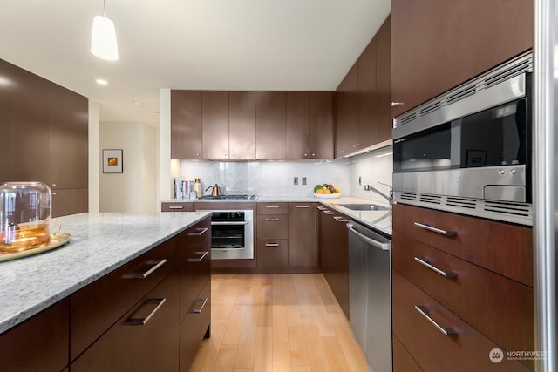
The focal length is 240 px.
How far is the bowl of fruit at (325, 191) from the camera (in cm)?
336.9
